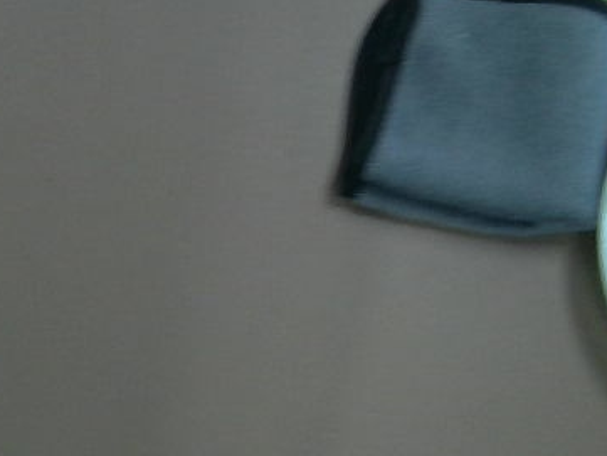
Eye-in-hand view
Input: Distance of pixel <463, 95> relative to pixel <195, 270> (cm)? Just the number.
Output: 14.2
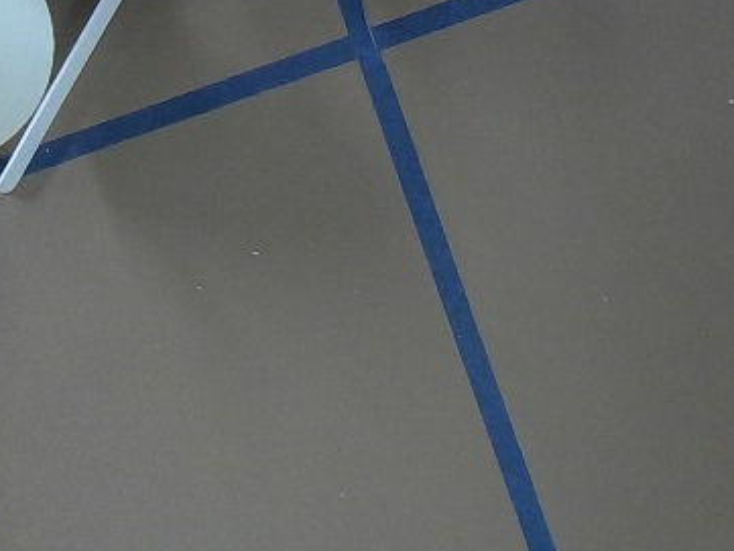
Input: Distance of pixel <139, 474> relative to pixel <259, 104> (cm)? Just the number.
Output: 15.4
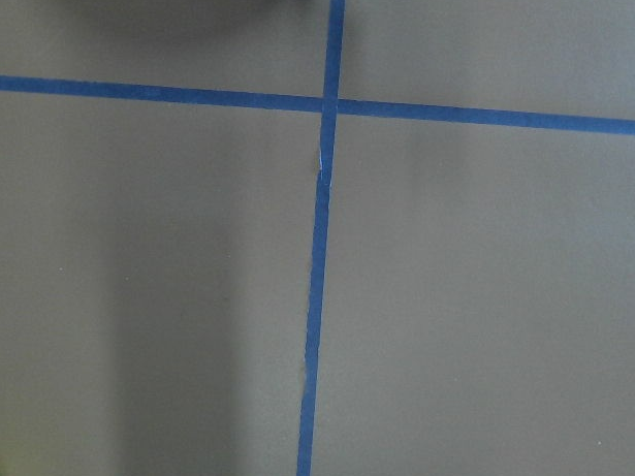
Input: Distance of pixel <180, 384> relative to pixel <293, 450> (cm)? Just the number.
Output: 9.4
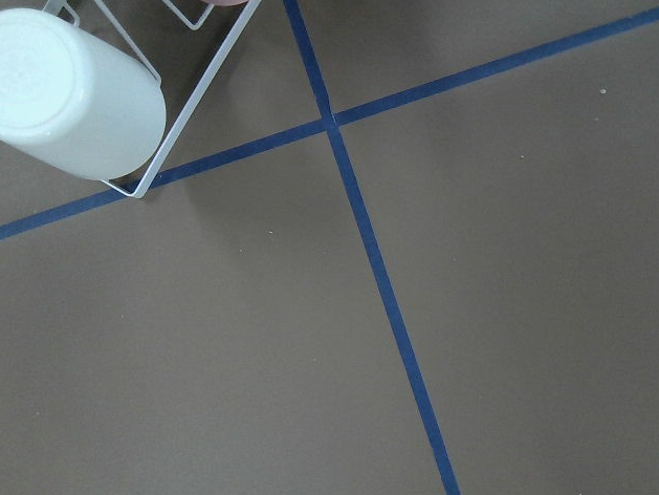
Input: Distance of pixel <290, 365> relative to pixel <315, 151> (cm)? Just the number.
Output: 16.1
